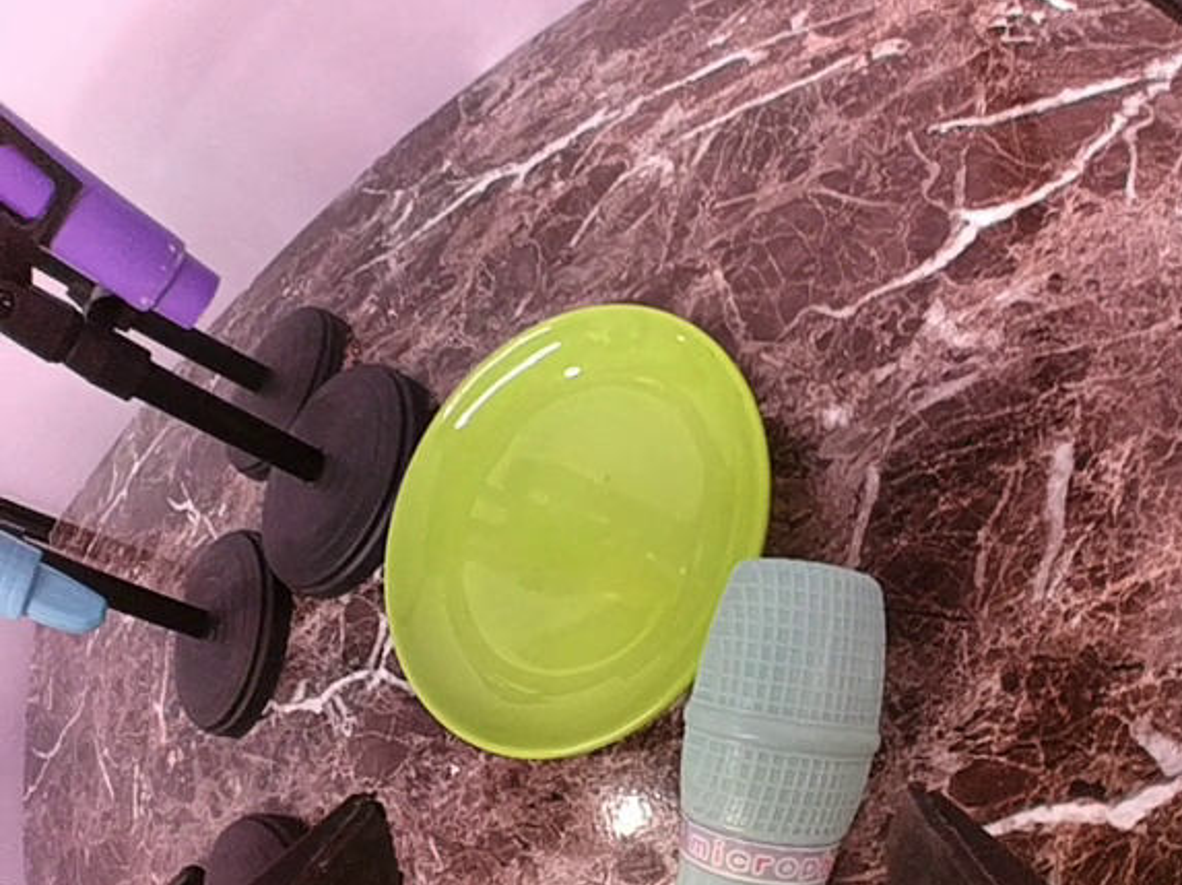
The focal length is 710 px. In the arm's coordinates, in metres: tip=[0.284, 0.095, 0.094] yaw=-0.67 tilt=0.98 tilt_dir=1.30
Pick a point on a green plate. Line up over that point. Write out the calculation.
Green plate: pixel (584, 498)
Going straight down, the gripper lands at: (763, 818)
Offset right in the image ≈ -0.069 m
Offset up in the image ≈ 0.098 m
Image right, in the arm's axes = (cos(yaw), sin(yaw)) = (cos(-0.67), sin(-0.67)) = (0.784, -0.621)
Image up, in the arm's axes = (-sin(yaw), cos(yaw)) = (0.621, 0.784)
Move = offset right · image right + offset up · image up = -0.069 · (0.784, -0.621) + 0.098 · (0.621, 0.784) = (0.007, 0.120) m
Target = tip + move = (0.284, 0.095) + (0.007, 0.120) = (0.291, 0.215) m
Distance to move = √(0.007² + 0.120²) = 0.120 m
Lined up before the move (within 0.02 m)? 0.120 ≥ 0.02, so no
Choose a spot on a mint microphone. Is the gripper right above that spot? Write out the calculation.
Mint microphone: pixel (780, 741)
Going straight down, the gripper lands at: (763, 818)
Offset right in the image ≈ 0.005 m
Offset up in the image ≈ 0.017 m
Image right, in the arm's axes = (cos(yaw), sin(yaw)) = (cos(-0.67), sin(-0.67)) = (0.784, -0.621)
Image up, in the arm's axes = (-sin(yaw), cos(yaw)) = (0.621, 0.784)
Move = offset right · image right + offset up · image up = 0.005 · (0.784, -0.621) + 0.017 · (0.621, 0.784) = (0.014, 0.010) m
Target = tip + move = (0.284, 0.095) + (0.014, 0.010) = (0.298, 0.105) m
Distance to move = √(0.014² + 0.010²) = 0.017 m
Lined up (within 0.02 m)? 0.017 < 0.02, so yes
